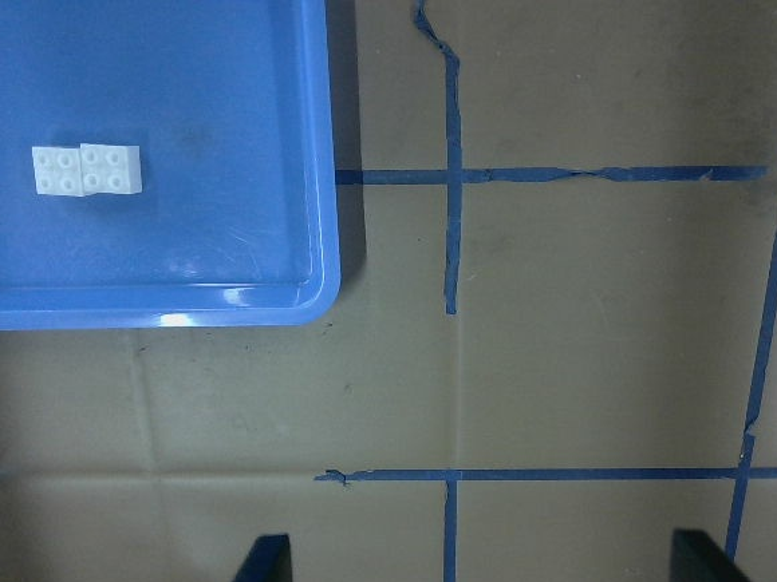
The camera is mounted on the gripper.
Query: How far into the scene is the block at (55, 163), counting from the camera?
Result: 41.7 cm
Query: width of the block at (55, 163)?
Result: 3.1 cm
